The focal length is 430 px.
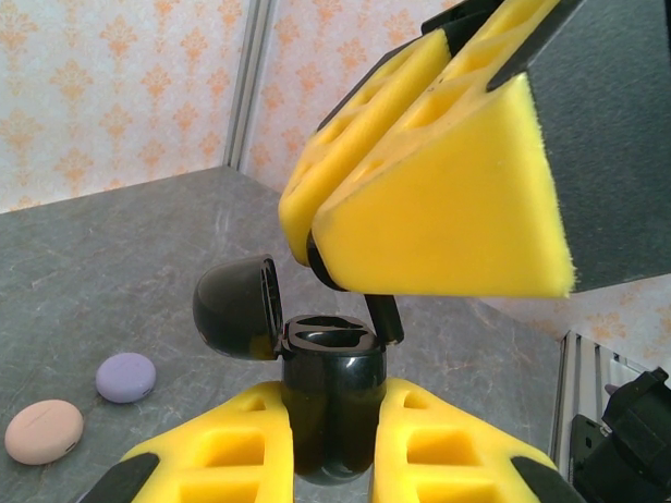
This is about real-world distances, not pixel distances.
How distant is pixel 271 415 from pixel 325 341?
0.02 metres

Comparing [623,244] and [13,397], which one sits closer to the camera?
[623,244]

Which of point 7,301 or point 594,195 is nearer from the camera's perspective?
point 594,195

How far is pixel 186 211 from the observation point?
683mm

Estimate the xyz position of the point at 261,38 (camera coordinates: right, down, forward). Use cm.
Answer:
(-13.9, -40.2, 79.9)

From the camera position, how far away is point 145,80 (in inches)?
26.34

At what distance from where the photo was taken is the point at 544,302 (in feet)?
2.35

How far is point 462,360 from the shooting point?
22.23 inches

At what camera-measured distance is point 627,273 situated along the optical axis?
0.234 ft

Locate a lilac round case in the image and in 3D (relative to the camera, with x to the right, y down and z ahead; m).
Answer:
(126, 378), at (-0.184, 0.112, 0.372)

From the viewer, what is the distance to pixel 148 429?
359 millimetres

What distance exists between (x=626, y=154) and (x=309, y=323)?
6.5 cm

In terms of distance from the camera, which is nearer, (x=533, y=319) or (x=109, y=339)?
(x=109, y=339)

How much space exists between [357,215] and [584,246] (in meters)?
0.04

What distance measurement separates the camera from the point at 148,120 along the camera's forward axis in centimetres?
71.0

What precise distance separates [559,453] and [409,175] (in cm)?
52.6

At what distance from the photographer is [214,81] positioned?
2.606ft

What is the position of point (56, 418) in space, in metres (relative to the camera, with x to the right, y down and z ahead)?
(-0.215, 0.129, 0.323)

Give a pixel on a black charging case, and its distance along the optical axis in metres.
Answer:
(331, 363), 0.074 metres
